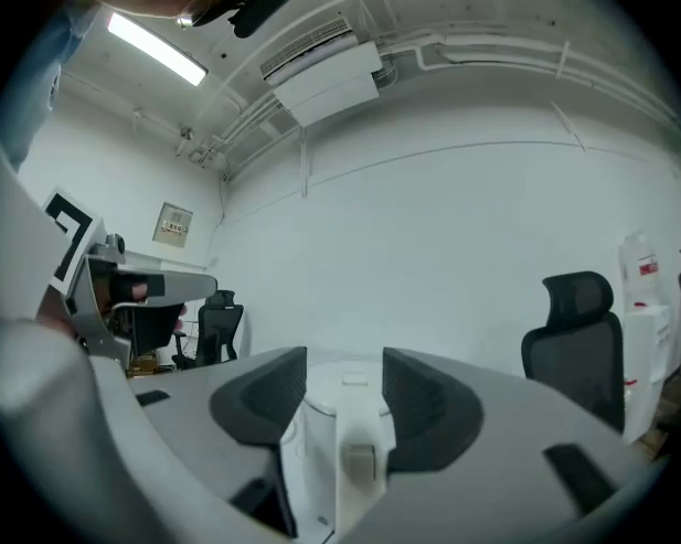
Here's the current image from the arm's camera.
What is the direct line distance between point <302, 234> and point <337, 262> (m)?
0.41 metres
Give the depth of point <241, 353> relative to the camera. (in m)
1.49 metres
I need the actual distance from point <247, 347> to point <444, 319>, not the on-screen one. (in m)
1.67 metres
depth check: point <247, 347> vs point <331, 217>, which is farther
point <247, 347>
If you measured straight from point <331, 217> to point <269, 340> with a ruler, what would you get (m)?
1.14 metres
